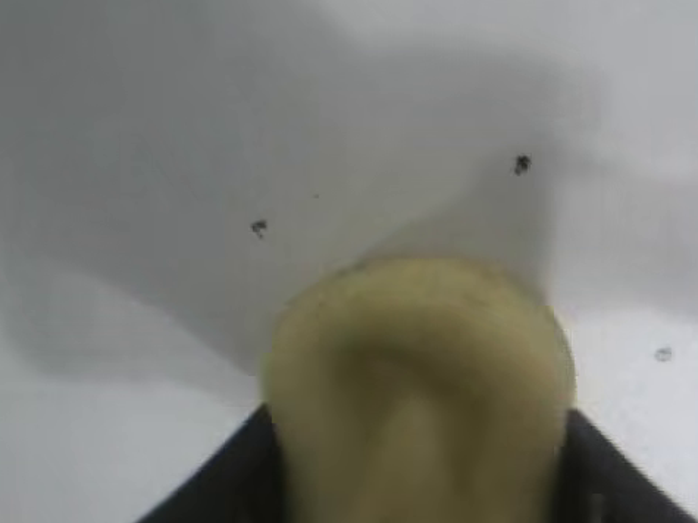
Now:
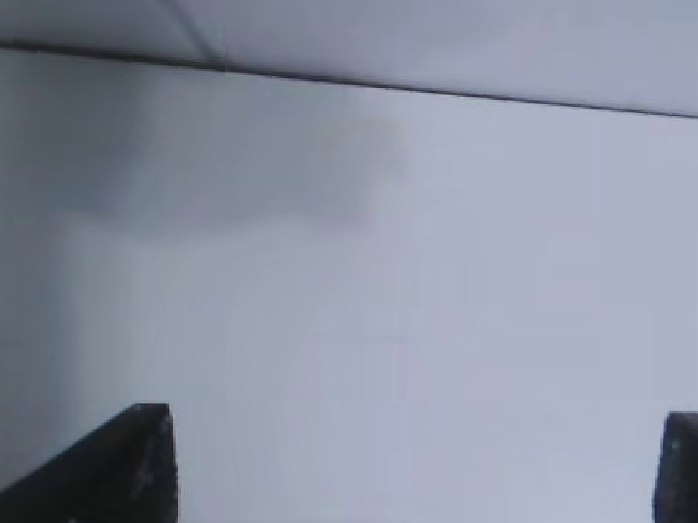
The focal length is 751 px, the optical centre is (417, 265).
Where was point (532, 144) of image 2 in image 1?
out of view
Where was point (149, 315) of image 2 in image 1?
out of view
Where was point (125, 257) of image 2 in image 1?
out of view
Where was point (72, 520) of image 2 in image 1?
on the gripper
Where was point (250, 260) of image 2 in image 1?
out of view
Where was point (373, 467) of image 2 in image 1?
out of view
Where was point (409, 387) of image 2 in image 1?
out of view
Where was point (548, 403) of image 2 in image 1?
out of view
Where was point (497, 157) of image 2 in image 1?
out of view
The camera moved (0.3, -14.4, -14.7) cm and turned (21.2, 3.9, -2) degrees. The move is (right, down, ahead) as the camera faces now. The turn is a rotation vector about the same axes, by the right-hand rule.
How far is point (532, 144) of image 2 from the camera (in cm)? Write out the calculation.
Match in image 1: out of view, so can't triangulate
Depth by eye ≈ 29.6 cm
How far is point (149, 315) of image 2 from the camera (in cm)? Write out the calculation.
Match in image 1: out of view, so can't triangulate
Depth by eye ≈ 28.1 cm
